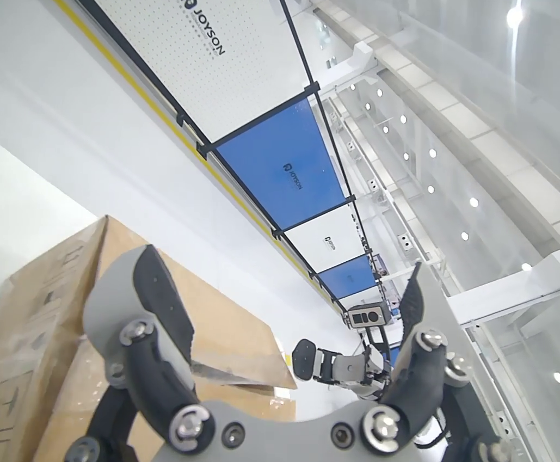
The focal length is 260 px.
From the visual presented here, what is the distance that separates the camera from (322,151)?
2.632m

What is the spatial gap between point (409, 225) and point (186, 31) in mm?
6389

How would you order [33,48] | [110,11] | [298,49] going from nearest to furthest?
[33,48] < [110,11] < [298,49]

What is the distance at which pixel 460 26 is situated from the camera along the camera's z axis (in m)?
4.600

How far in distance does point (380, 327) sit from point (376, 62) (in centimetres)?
767.2

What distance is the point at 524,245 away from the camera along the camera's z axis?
4.600 metres

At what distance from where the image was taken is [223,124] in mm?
2262

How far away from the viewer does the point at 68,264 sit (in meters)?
0.210

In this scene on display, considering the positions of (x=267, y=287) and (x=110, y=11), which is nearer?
(x=110, y=11)

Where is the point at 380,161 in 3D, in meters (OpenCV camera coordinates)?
(2.768, -1.911, 7.212)

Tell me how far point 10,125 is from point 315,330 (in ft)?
10.866

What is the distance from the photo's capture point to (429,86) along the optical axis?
5602 millimetres

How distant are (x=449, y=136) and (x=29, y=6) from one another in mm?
6616

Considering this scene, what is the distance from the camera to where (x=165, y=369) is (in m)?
0.072

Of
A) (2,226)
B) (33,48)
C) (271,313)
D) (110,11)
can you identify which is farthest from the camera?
(271,313)

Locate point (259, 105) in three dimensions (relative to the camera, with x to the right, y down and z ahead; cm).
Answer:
(-16.4, -102.5, 220.6)

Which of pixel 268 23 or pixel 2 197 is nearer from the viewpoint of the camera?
pixel 2 197

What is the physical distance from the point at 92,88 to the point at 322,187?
215.2cm

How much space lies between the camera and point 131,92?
1.769m

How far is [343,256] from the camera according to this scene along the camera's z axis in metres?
4.015

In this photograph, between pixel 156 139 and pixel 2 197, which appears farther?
pixel 156 139

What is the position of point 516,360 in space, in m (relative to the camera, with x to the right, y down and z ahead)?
(5.153, 2.800, 5.007)

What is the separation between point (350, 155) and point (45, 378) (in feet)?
24.542
